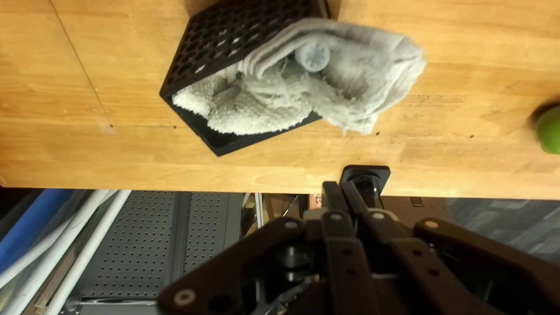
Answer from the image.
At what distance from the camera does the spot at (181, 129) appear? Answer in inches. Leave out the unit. 18.0
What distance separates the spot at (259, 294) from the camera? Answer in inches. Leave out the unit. 4.2
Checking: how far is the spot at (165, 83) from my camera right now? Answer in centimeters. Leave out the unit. 25.4
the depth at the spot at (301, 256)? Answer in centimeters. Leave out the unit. 12.1
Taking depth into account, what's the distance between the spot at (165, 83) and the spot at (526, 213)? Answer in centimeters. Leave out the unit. 246.8
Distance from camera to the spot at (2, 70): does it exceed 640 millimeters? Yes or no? No
